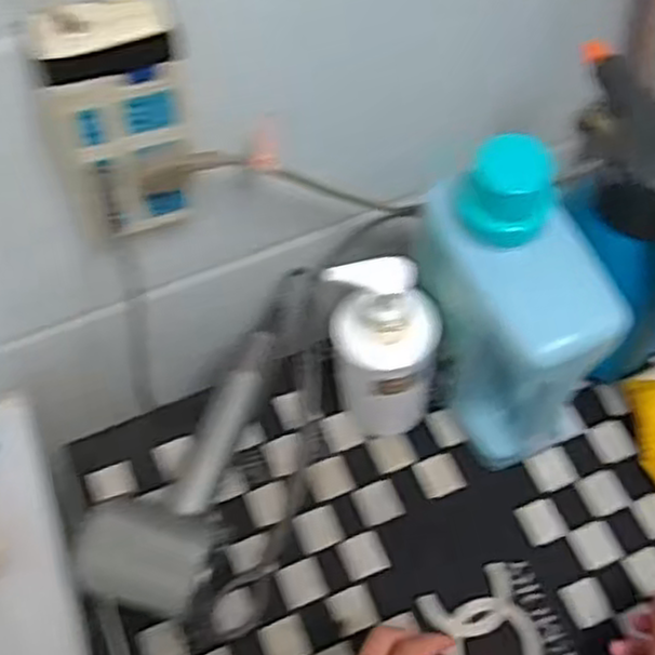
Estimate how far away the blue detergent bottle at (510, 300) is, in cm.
58.7
